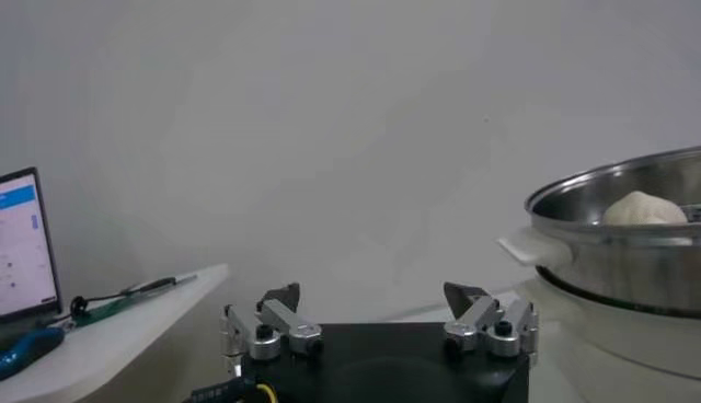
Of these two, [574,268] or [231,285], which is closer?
[574,268]

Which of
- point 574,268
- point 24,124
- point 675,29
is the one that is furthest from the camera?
point 24,124

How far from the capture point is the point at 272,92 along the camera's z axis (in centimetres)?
66.1

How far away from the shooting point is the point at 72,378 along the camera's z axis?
0.336 m

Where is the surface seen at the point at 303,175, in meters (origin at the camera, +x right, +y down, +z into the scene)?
(-0.088, -0.060, 0.683)

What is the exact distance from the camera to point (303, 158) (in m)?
0.678

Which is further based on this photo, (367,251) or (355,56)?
(367,251)

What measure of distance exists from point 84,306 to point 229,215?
26.8 cm

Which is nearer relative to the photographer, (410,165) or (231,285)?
(410,165)

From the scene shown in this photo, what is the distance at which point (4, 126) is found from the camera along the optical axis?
2.306 feet

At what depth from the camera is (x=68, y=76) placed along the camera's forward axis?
2.223ft

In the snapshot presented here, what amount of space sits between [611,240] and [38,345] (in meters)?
0.615

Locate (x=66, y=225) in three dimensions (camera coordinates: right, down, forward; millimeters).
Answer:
(-577, 36, 726)

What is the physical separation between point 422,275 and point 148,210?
553 mm

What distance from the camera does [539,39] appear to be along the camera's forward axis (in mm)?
619

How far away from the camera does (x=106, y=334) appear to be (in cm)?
44.6

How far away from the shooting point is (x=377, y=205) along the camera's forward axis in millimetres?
684

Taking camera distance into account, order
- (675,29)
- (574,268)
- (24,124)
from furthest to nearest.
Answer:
(24,124) > (675,29) > (574,268)

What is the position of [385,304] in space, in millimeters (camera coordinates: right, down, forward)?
(68, 193, 717)

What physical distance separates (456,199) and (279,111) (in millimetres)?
365

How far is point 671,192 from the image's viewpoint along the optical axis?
460mm

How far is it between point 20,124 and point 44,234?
0.814ft

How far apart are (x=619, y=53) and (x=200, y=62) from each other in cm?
73.4
